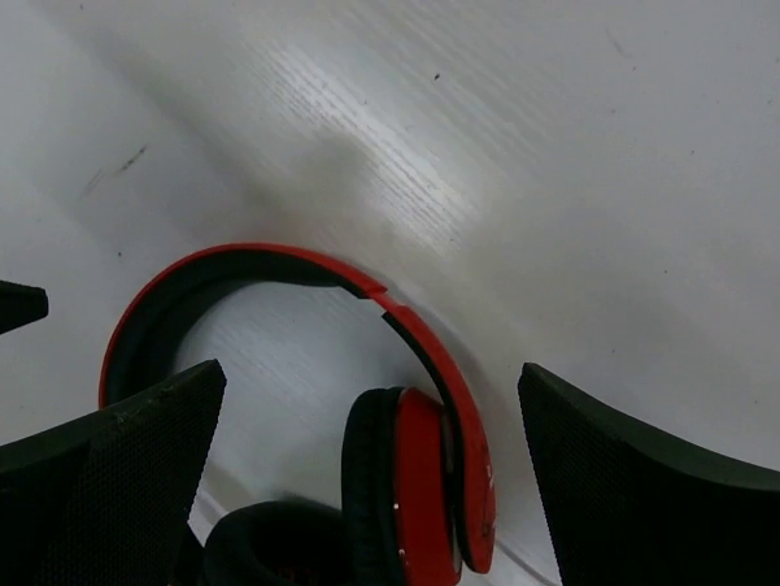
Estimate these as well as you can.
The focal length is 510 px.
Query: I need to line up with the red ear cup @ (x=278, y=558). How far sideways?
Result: Close to 4.5 cm to the left.
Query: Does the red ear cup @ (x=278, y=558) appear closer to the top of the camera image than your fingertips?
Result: No.
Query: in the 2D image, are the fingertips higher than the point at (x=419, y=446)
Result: Yes.
